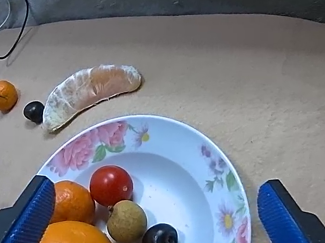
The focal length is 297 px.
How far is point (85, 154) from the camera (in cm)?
23.1
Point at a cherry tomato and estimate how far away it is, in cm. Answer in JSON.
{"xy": [110, 184], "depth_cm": 19.9}
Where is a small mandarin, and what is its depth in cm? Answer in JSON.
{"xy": [75, 202], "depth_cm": 19.3}
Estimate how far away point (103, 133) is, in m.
0.230
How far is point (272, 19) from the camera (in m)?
0.265
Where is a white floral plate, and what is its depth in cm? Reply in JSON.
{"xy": [200, 164], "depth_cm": 18.6}
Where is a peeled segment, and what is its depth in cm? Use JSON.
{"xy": [90, 92], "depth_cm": 28.6}
